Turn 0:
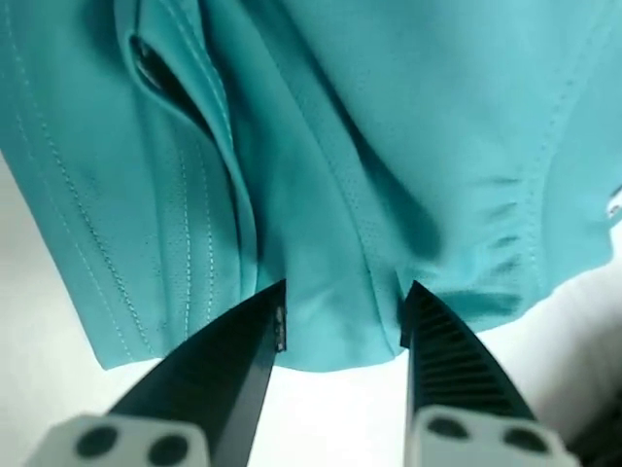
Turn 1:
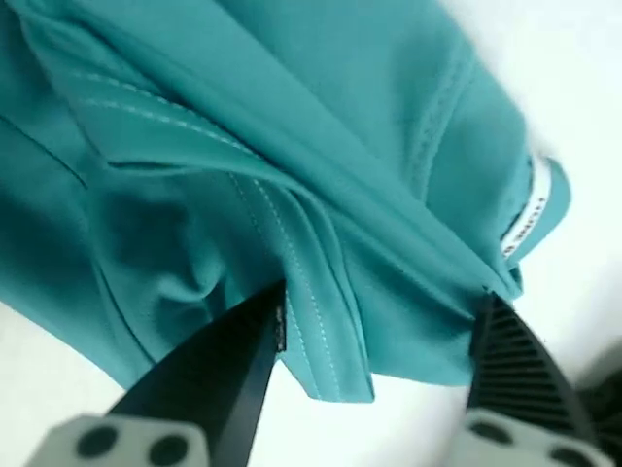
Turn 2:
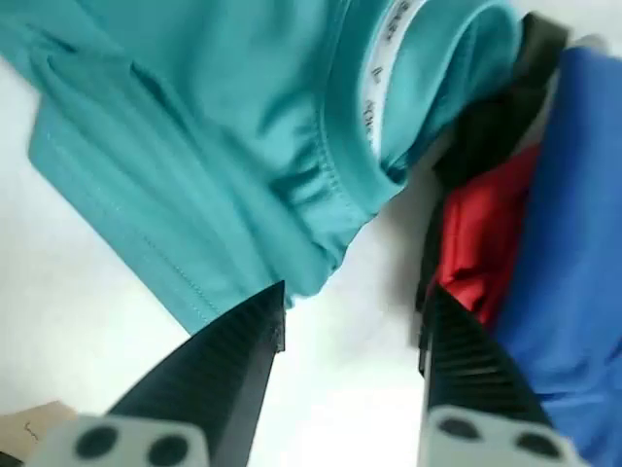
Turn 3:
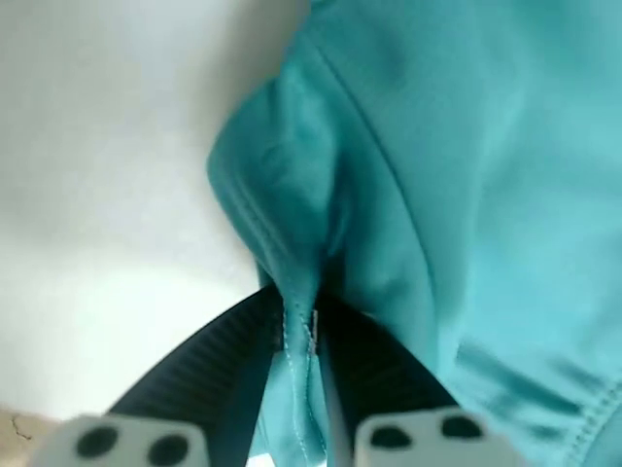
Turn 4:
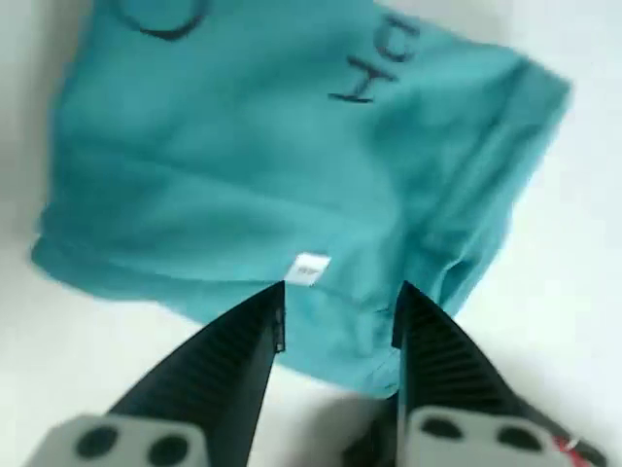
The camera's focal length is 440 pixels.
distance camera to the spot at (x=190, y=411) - 8.2 centimetres
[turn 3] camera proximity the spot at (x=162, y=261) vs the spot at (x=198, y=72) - The spot at (x=198, y=72)
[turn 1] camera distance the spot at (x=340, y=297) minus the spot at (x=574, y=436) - 5.9 centimetres
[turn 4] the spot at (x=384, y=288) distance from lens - 18.9 centimetres
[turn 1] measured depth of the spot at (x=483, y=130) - 12.1 centimetres
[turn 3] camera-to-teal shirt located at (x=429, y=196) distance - 10.6 centimetres
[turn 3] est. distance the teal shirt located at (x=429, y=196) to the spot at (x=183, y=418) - 7.1 centimetres
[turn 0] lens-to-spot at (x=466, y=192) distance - 12.6 centimetres
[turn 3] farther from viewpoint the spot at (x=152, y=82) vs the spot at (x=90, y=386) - The spot at (x=90, y=386)
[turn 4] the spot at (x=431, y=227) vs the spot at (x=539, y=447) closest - The spot at (x=539, y=447)
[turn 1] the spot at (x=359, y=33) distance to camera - 11.1 centimetres
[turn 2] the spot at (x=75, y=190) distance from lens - 18.3 centimetres
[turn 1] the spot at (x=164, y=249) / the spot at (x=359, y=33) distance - 7.8 centimetres
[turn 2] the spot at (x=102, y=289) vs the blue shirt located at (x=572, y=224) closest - The blue shirt located at (x=572, y=224)
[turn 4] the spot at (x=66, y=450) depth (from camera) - 6.8 centimetres
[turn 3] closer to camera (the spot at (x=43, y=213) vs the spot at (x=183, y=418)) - The spot at (x=183, y=418)
